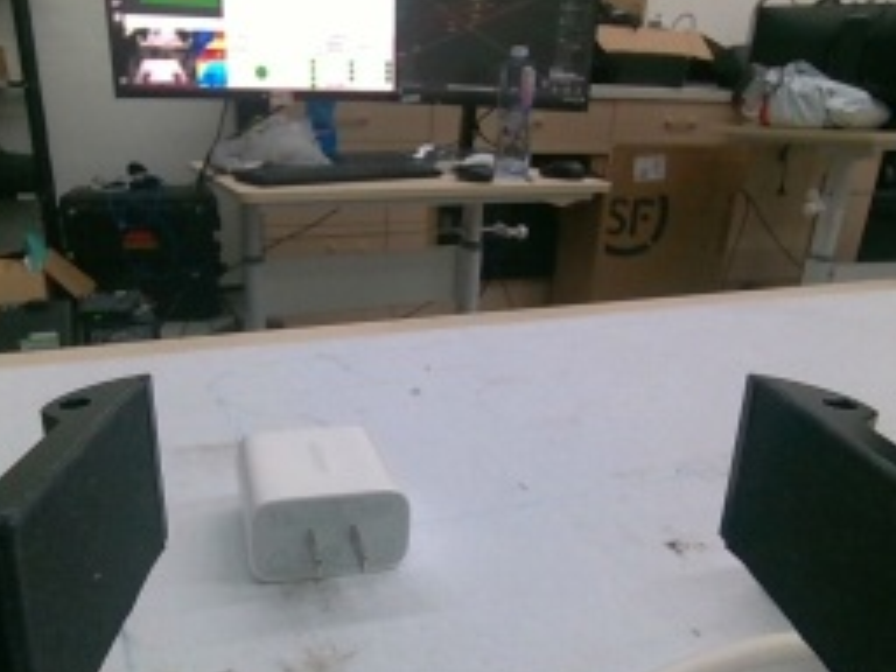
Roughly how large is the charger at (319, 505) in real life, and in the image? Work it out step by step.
Real size ≈ 4.7 cm
Opposite edges: (243, 505), (407, 505)
Apparent size = 407 - 243 = 164 px
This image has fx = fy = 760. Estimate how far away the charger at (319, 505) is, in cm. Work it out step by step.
Distance = focal length × real size / apparent size = 760 × 4.7 / 164 = 21.8 cm
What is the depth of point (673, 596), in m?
0.221
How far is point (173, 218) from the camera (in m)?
2.754
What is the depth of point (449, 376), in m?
0.388
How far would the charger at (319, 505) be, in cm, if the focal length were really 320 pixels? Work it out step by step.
Distance = focal length × real size / apparent size = 320 × 4.7 / 164 = 9.2 cm
